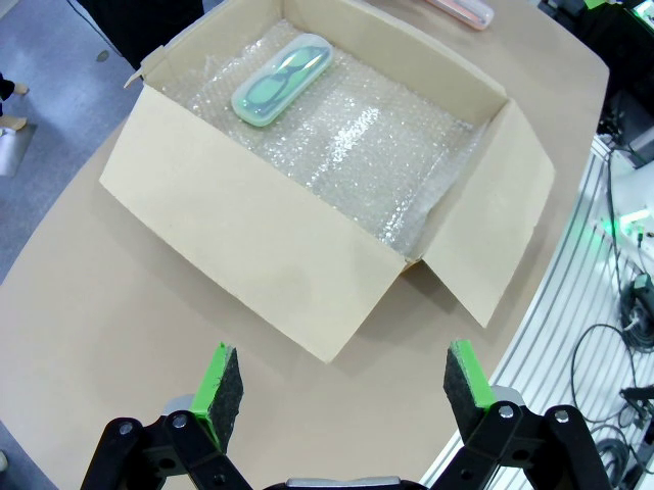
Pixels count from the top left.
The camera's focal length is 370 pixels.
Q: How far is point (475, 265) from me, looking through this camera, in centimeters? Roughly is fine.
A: 35 centimeters
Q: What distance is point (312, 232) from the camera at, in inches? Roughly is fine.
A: 13 inches
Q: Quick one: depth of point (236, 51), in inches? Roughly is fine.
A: 18 inches
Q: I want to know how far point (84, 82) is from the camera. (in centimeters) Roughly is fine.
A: 137 centimeters
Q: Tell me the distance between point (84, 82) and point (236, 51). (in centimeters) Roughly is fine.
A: 148 centimeters
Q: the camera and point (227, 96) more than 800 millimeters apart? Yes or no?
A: No
